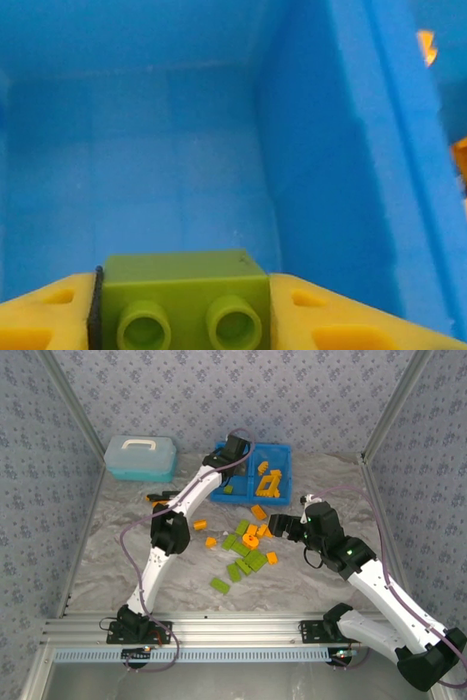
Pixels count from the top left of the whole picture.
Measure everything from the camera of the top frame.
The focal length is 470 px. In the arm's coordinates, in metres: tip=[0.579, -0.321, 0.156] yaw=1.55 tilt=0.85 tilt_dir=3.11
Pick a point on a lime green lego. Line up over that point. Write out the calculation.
Lime green lego: at (185, 300)
Spot straight below the gripper: (181, 303)
Gap right in the image ≈ 0.000 m
Gap up in the image ≈ -0.001 m
Image right, in the arm's axes = (cos(yaw), sin(yaw)) = (cos(1.55), sin(1.55)) = (0.021, 1.000)
Image up, in the arm's axes = (-sin(yaw), cos(yaw)) = (-1.000, 0.021)
Move = gap right * image right + gap up * image up = 0.000 * (0.021, 1.000) + (-0.001) * (-1.000, 0.021) = (0.001, 0.000) m
New position = tip + move = (0.579, -0.321) + (0.001, 0.000) = (0.580, -0.321) m
Length of the move = sqrt(0.001^2 + 0.000^2) = 0.001 m
Lined up already (within 0.02 m)? 0.001 < 0.02, so yes
